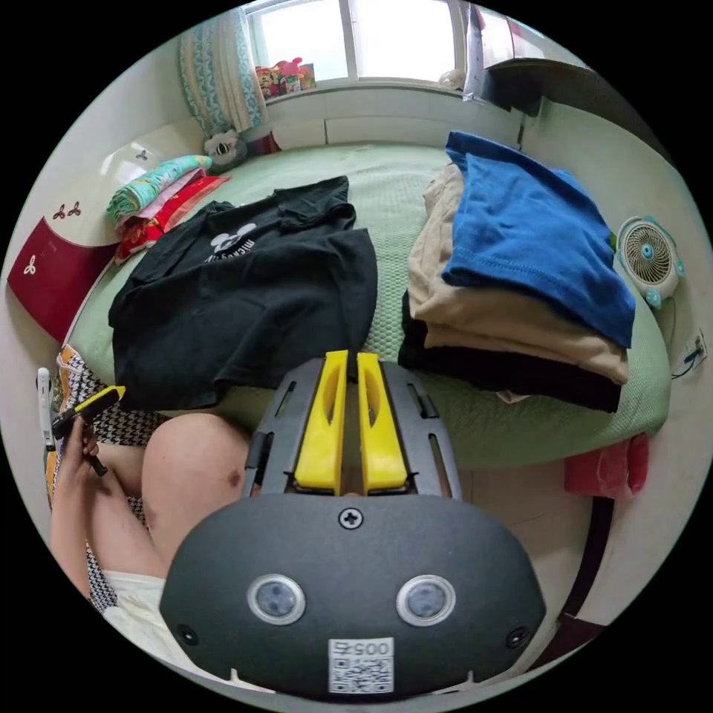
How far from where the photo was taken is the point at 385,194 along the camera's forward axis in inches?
16.03

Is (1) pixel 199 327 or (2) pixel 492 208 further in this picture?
(1) pixel 199 327

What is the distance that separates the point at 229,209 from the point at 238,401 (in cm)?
57.4

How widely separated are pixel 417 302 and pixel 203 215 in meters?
0.63

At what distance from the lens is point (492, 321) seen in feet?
0.45

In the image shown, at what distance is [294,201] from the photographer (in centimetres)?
41.9

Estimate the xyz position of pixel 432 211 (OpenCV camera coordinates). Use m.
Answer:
(0.111, -0.225, 0.256)

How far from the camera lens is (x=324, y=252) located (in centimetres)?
26.9

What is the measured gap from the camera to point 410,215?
34.8cm

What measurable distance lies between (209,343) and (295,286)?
153mm

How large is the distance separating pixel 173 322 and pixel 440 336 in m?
0.43

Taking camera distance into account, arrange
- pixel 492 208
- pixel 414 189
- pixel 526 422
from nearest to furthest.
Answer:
pixel 492 208
pixel 526 422
pixel 414 189

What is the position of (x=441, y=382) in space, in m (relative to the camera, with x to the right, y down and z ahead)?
(0.085, 0.023, 0.205)

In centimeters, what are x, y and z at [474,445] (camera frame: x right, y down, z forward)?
(13.4, 9.8, 20.8)

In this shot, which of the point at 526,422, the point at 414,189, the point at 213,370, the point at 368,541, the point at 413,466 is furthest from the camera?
the point at 414,189

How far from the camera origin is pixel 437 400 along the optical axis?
206 mm

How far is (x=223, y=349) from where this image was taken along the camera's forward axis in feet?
0.81

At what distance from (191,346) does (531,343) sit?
421mm

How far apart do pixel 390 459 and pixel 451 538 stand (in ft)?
0.11

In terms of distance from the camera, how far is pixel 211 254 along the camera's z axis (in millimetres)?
346

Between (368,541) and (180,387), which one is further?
(180,387)

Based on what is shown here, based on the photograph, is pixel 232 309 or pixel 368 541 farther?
pixel 232 309

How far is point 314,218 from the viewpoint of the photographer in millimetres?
359
